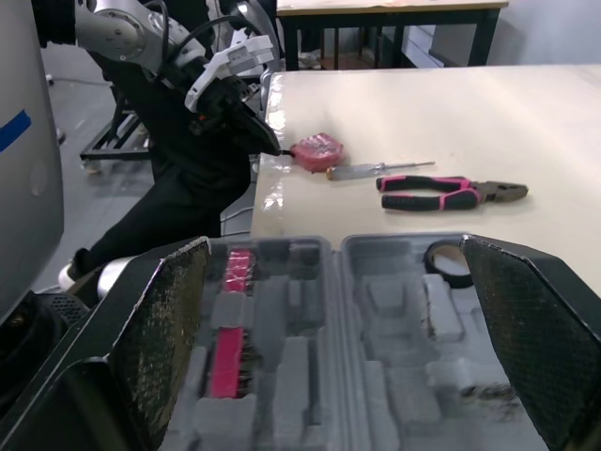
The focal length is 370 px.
Query: In terms of depth, which comes first from the camera: the spot at pixel (336, 212) or the spot at pixel (334, 318)? Format: JSON
Result: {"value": "spot at pixel (334, 318)"}
Query: What's the straight distance from the spot at pixel (334, 318) over to the spot at pixel (336, 212) (cm)? Format: JSON
Result: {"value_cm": 13.6}
Query: Between the spot at pixel (496, 273) and the spot at pixel (163, 22), which is at greater depth? Format: JSON
Result: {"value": "spot at pixel (163, 22)"}
Query: Is the spot at pixel (200, 69) nearer the camera than the spot at pixel (361, 243) is? Format: JSON
Result: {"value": false}
Query: At what distance from the camera does the spot at pixel (544, 368) appear (cm)? Format: JSON
Result: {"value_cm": 6.7}
